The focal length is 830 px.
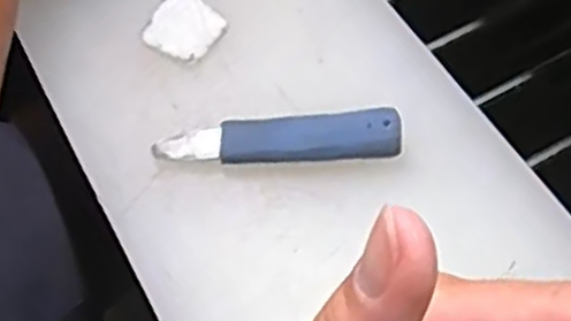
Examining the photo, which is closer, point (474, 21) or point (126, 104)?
point (126, 104)

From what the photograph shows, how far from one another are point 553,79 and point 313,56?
0.606 ft

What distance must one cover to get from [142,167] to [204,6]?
0.448ft

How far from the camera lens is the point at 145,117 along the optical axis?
56.2 centimetres

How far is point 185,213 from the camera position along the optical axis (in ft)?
1.741

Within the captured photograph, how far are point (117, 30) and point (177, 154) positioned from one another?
115 millimetres

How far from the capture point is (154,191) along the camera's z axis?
20.95 inches

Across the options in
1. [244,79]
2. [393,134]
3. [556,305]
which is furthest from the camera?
[244,79]

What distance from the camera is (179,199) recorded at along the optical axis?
532 mm

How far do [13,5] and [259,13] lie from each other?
167 mm

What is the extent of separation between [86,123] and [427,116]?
0.738 feet

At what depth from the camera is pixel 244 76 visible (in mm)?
576

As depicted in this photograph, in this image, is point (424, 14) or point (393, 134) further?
point (424, 14)

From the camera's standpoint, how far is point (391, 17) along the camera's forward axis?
60.0 centimetres

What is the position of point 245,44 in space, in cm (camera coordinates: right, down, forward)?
(-2.8, -8.3, 59.1)

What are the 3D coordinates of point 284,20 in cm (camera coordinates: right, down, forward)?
(0.0, -10.2, 59.9)

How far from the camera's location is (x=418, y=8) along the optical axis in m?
0.670

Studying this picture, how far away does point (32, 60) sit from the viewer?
0.564m

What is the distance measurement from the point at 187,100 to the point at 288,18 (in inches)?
3.80

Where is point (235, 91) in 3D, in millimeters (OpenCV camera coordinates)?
(-34, -47, 570)

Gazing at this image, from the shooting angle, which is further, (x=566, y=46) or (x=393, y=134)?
(x=566, y=46)

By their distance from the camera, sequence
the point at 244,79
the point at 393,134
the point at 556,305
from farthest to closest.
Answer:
the point at 244,79 → the point at 393,134 → the point at 556,305

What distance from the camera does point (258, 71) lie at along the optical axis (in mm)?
574
